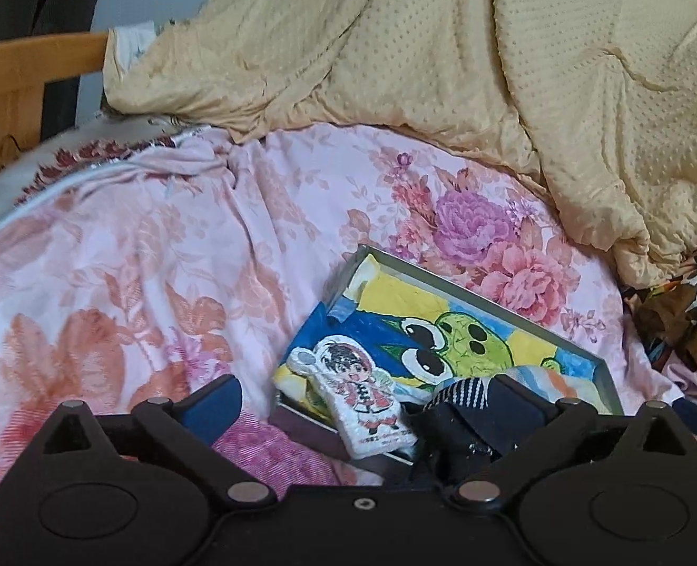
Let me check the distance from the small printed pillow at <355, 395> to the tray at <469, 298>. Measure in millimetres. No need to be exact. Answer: 244 mm.
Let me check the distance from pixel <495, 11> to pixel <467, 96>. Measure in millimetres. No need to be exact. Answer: 262 mm.
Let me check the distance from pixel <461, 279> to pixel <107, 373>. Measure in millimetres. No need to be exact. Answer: 407 mm.
